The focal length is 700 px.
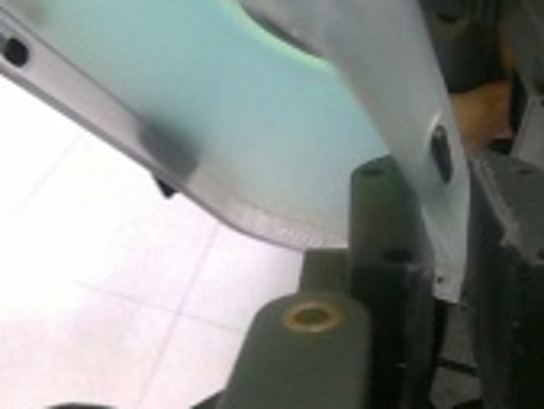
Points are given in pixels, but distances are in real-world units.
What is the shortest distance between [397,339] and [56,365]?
0.826 feet

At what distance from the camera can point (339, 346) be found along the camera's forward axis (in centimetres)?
7.3

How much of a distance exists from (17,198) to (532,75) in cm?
29.5

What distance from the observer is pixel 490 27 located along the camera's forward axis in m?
0.200

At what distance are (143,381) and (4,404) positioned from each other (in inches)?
2.10

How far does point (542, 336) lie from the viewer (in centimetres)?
7.9

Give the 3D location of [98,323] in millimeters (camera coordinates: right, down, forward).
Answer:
(-77, 55, 331)

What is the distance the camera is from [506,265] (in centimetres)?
8.3

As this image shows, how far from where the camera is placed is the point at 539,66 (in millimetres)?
158

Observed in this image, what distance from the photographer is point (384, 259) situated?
8.7 cm

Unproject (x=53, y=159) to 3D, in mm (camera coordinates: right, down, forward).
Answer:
(-118, -24, 418)

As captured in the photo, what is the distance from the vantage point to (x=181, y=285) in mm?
363

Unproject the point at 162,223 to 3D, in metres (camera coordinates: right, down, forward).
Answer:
(-0.057, 0.011, 0.396)

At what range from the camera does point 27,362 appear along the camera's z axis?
30.6cm

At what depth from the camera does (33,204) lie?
384 millimetres
